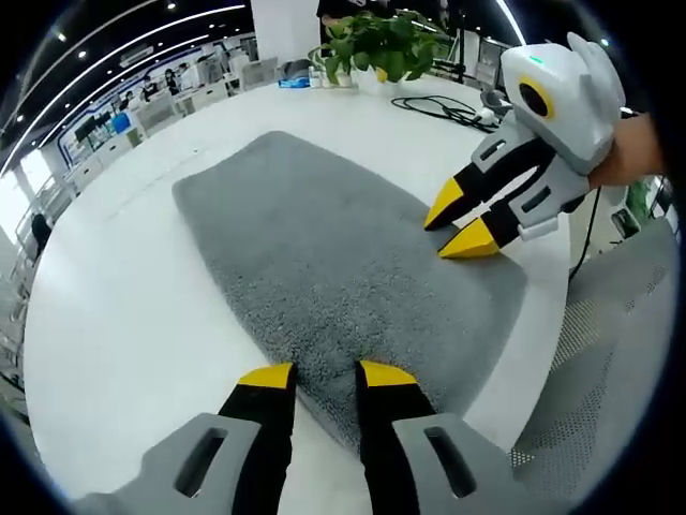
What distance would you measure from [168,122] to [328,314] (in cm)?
267.2

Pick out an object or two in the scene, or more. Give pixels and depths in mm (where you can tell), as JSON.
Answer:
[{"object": "black cable", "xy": [444, 106]}, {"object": "chair", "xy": [600, 376]}, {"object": "potted plant", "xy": [379, 42]}, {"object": "grey towel", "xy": [323, 247], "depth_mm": 174}, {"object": "white table", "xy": [118, 323]}]

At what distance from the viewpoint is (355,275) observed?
15.9cm

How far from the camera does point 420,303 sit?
145mm

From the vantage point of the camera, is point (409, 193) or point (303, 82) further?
point (303, 82)

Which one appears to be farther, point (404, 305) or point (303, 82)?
point (303, 82)

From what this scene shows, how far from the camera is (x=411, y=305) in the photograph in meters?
0.14

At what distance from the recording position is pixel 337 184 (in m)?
0.22

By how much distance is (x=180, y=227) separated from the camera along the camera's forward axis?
21.6cm

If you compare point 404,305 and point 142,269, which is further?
point 142,269

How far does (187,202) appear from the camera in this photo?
8.61 inches

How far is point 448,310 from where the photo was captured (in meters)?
0.14

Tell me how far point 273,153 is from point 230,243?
14.9 centimetres

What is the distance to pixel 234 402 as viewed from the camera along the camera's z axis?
2.65 inches

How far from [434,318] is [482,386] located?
62 mm

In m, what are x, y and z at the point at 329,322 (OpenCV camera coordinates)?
(-0.004, 0.038, 0.139)

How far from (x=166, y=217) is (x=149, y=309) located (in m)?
0.14

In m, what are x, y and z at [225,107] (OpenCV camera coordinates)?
(-0.391, -0.544, 0.600)
